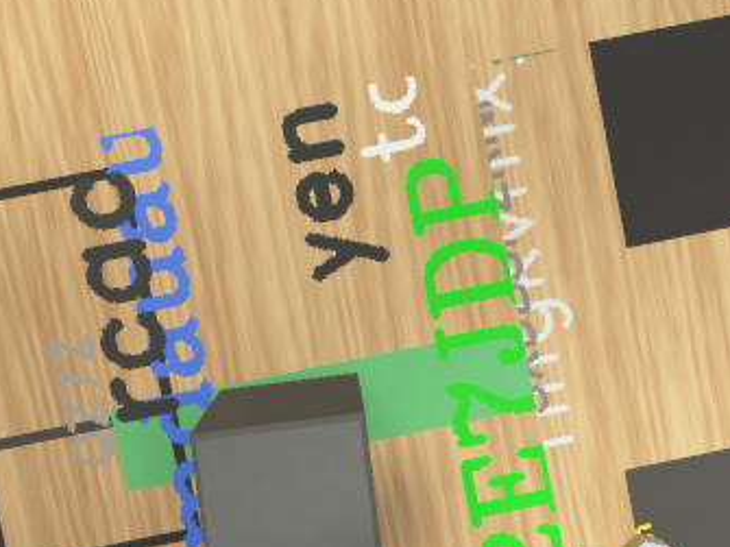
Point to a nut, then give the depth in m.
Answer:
(657, 545), 0.232 m

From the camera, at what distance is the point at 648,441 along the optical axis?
23.7 cm

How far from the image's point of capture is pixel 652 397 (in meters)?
0.237

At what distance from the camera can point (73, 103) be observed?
22.6 centimetres

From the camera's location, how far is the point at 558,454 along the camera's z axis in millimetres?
236

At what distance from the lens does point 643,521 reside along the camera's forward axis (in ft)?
0.782

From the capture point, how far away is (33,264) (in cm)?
22.8

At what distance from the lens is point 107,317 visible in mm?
229

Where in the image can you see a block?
(293, 537)
